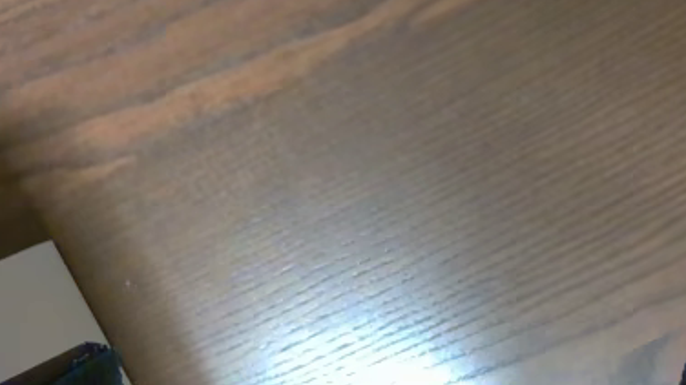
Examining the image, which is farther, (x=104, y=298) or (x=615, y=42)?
(x=104, y=298)

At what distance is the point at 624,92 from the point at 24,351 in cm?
28.3

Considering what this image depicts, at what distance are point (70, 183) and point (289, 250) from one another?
105 millimetres

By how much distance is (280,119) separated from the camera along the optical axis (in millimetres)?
270

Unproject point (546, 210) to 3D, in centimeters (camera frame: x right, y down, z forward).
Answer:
(9.4, 0.8, 26.5)

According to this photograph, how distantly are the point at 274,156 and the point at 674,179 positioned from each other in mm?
183

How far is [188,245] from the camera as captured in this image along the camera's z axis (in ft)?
0.923

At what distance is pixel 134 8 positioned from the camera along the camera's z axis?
10.58 inches

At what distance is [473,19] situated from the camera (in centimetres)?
25.7

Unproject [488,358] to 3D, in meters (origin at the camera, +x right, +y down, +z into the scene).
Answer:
(0.069, 0.079, 0.277)

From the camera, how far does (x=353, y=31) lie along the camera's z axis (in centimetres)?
26.2

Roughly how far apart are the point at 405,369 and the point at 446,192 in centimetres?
8.7

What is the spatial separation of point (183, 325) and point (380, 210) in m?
0.108

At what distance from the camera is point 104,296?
0.944 ft

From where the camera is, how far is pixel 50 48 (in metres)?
0.274

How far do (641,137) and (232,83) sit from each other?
0.611 feet

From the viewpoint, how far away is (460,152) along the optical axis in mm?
265

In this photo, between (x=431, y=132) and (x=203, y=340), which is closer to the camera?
(x=431, y=132)

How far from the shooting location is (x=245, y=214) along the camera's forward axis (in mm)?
277

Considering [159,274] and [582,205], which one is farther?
[159,274]

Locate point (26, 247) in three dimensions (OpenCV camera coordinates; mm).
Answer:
(-146, 25, 288)
